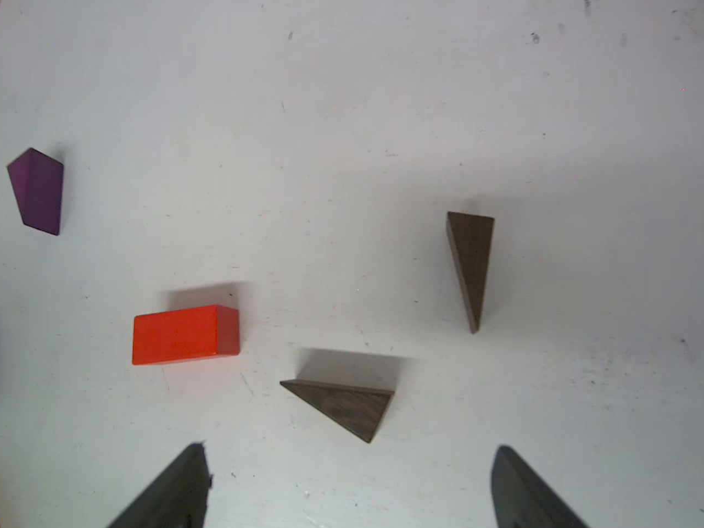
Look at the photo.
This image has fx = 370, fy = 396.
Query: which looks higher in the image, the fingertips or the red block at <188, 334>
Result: The red block at <188, 334>.
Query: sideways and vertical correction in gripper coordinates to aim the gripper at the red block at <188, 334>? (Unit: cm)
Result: Left 10 cm / down 6 cm.
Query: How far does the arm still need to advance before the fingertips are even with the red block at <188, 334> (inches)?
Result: 5 in.
